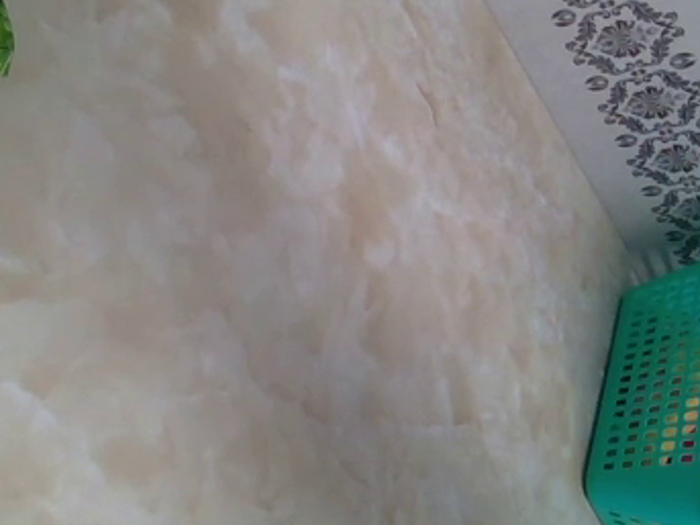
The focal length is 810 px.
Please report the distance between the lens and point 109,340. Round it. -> ~26 centimeters.
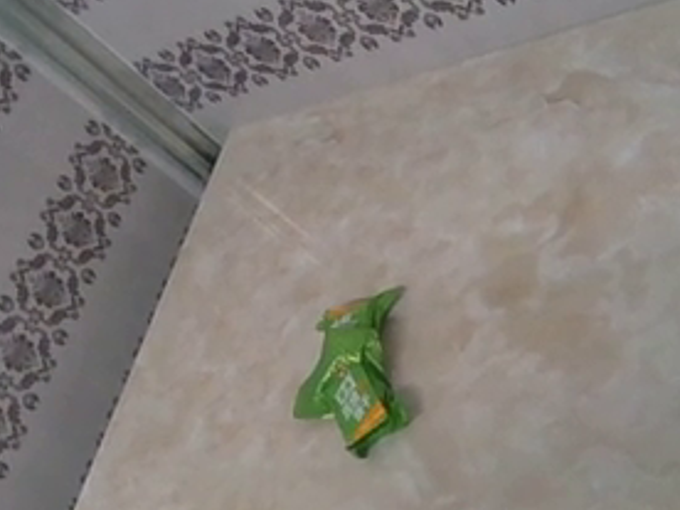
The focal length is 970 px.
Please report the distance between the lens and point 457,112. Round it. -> ~69 centimeters.
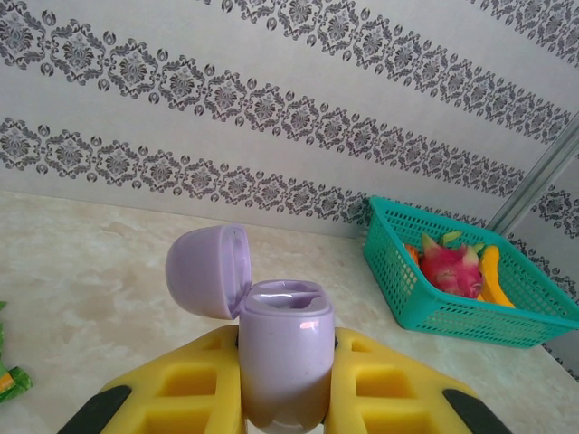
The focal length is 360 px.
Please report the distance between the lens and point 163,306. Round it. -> ~42 centimeters.
